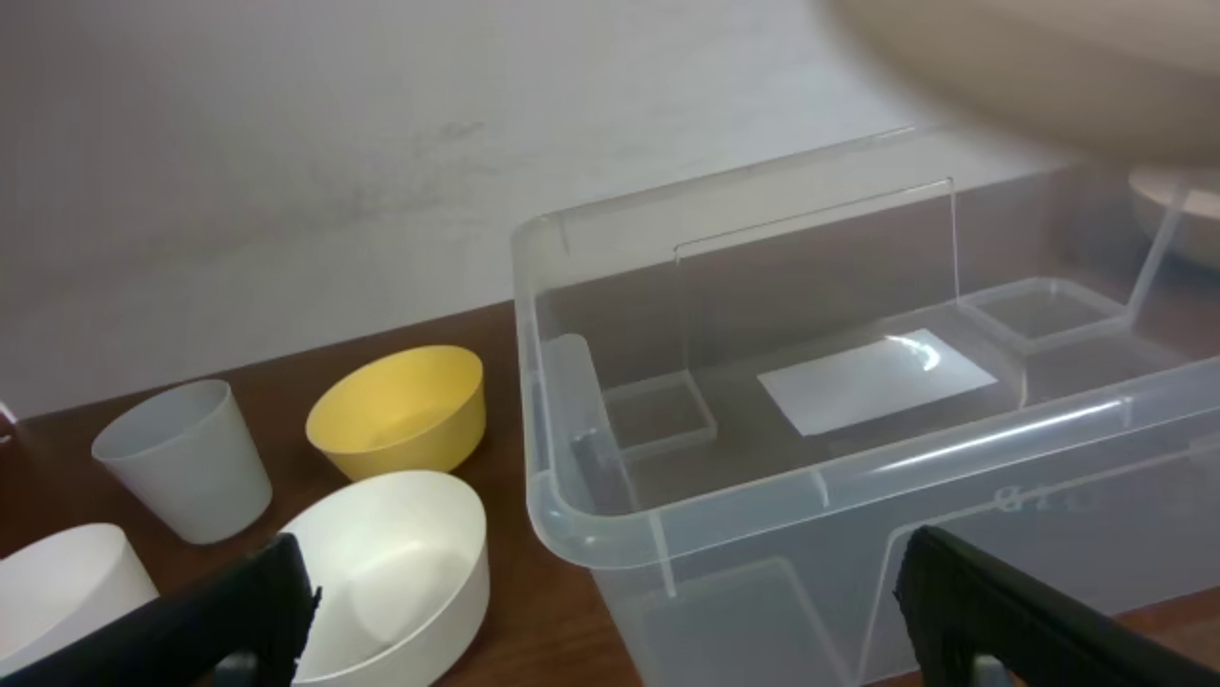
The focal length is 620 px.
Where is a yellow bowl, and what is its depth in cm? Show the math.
Location: (395, 420)
Edge pixels: (308, 422), (482, 403)
Apparent span = √((482 − 308)² + (422 − 403)²) = 175 px
Real span ≈ 11.3 cm
Distance from the camera = focal length × real span ÷ apparent span = 620 × 11.3 ÷ 175 = 40.0 cm
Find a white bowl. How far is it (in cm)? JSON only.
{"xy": [391, 537], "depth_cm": 33.9}
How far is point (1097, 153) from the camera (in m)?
0.398
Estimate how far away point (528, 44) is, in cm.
53.2
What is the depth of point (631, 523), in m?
0.160
